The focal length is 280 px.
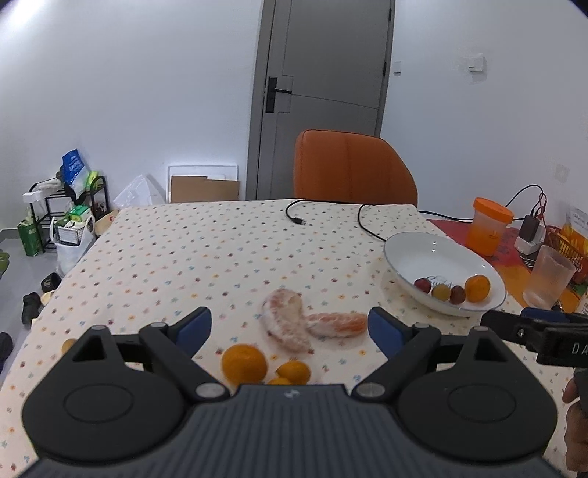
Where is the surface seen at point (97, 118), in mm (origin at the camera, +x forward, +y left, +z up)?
(1344, 1308, 853)

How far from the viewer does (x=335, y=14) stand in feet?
4.31

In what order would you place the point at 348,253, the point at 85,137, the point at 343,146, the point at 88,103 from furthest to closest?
1. the point at 85,137
2. the point at 88,103
3. the point at 343,146
4. the point at 348,253

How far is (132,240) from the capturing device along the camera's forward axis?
40.4 centimetres

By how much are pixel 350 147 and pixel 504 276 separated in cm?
58.2

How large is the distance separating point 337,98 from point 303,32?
51.4 centimetres

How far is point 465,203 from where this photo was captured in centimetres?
106.9

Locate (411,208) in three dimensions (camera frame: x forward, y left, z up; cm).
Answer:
(67.2, -31.5, 9.8)

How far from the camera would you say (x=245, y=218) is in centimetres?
52.0

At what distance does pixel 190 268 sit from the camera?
0.36 m

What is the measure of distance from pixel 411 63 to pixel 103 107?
6.557ft

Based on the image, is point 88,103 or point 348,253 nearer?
point 348,253

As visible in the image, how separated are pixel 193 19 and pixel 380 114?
143.1 centimetres

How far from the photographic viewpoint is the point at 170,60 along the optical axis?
1298mm

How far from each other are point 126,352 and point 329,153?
742 mm

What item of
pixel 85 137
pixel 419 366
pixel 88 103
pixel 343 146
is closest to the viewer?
pixel 419 366

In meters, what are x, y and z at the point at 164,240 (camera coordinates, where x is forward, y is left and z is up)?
(0.420, 0.212, 0.009)

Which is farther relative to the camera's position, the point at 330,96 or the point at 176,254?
the point at 330,96

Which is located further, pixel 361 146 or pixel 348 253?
pixel 361 146

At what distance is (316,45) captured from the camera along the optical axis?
1413 mm

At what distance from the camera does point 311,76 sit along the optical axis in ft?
4.99

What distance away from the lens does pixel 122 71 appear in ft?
4.08

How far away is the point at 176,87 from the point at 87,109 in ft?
2.23
